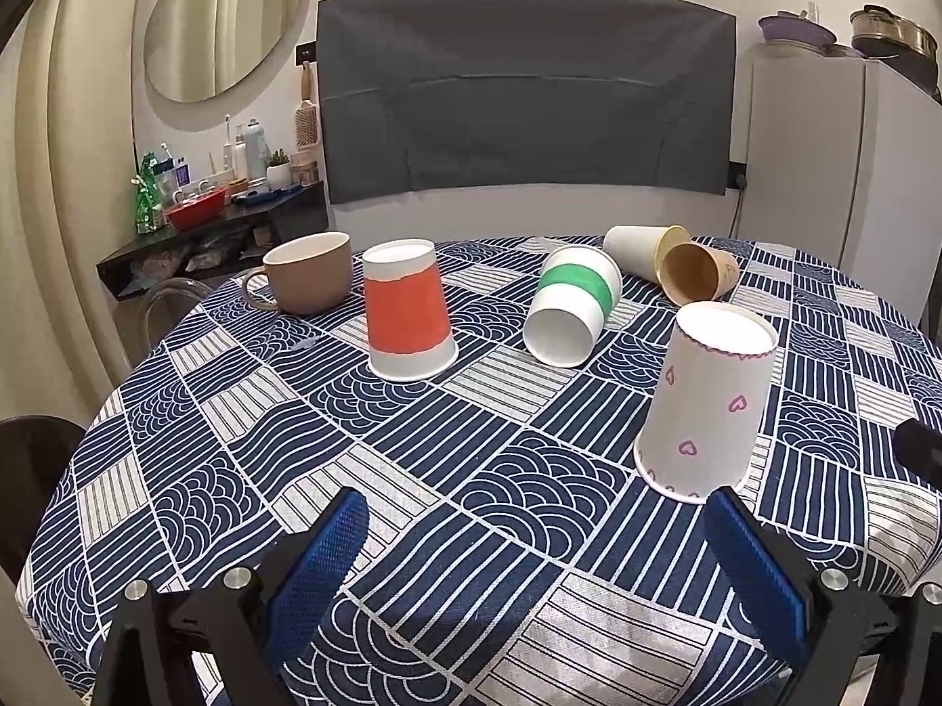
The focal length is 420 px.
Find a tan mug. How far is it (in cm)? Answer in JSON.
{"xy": [308, 271], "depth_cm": 35.6}
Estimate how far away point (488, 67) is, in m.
0.839
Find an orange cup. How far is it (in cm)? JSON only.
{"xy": [406, 309], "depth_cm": 27.6}
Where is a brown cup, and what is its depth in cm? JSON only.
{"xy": [697, 268], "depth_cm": 41.3}
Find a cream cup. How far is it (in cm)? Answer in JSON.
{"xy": [633, 248], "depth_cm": 44.6}
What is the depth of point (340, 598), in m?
0.156
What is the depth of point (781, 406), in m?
0.278
